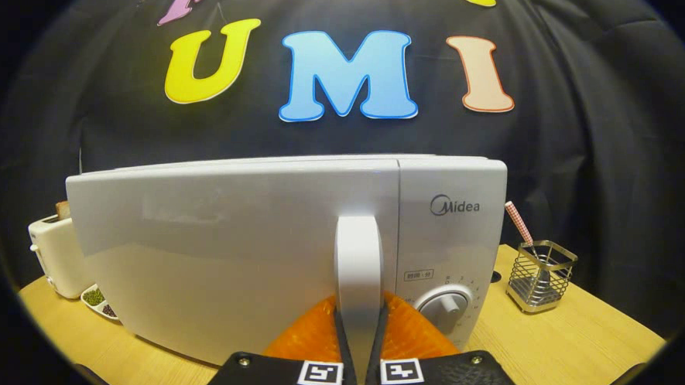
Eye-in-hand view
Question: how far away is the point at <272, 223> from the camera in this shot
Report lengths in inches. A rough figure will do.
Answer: Roughly 5in from the viewpoint.

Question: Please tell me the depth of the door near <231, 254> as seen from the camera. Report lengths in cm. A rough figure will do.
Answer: I'd estimate 13cm.

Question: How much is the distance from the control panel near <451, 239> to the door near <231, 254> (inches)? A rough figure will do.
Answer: About 5in, straight-line.

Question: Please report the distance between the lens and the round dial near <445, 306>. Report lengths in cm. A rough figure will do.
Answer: The depth is 13cm.

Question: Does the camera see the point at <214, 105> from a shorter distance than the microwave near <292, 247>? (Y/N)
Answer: N

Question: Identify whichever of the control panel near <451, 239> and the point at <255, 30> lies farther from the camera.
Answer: The point at <255, 30> sits farther back.

